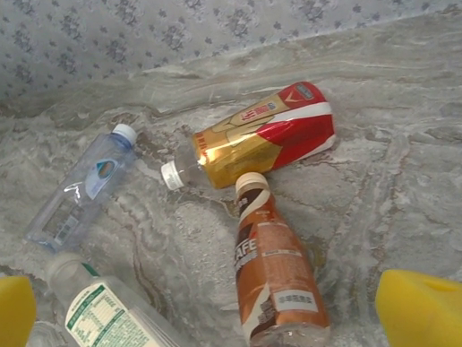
the red-gold bottle at 268,134 to the white-green labelled bottle at 115,328 straight line:
0.213 m
the brown bottle at 277,274 to the bluish bottle at 80,194 straight line:
0.247 m
the bluish bottle at 80,194 grip opening:
0.053 m
length estimate for the bluish bottle at 80,194:
0.178 m
